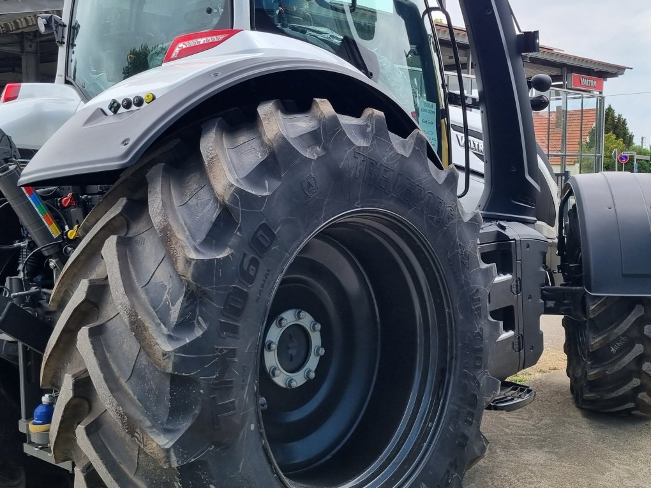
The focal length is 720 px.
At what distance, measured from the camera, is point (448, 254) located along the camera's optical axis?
231 centimetres

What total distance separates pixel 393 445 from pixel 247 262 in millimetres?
968

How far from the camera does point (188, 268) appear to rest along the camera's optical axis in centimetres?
158

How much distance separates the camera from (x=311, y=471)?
233cm

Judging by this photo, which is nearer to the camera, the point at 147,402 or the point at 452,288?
the point at 147,402

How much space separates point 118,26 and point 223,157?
4.55 ft

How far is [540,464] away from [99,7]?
2.86 metres

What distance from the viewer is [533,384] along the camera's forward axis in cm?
490

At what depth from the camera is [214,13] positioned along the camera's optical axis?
8.05 feet

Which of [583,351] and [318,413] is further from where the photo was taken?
[583,351]

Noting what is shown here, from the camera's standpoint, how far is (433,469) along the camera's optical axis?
2.27 meters

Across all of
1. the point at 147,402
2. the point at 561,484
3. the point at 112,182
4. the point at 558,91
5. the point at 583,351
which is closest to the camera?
the point at 147,402

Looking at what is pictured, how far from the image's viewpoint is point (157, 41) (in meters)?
2.63

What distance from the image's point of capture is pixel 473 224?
2.47 meters

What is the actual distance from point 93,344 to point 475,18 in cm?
272

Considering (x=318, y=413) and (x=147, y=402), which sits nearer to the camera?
(x=147, y=402)

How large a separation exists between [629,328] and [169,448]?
116 inches

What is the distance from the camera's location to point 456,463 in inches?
91.5

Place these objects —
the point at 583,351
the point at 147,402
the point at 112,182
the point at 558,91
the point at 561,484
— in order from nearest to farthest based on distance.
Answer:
the point at 147,402
the point at 112,182
the point at 561,484
the point at 583,351
the point at 558,91

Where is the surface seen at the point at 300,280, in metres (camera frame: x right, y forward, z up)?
(-0.08, 2.34, -0.12)

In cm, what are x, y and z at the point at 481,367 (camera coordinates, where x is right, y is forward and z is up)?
(51, 240, -41)

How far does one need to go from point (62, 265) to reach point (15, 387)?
90 centimetres

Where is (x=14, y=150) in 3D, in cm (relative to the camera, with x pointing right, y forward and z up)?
(-95, 218, 29)
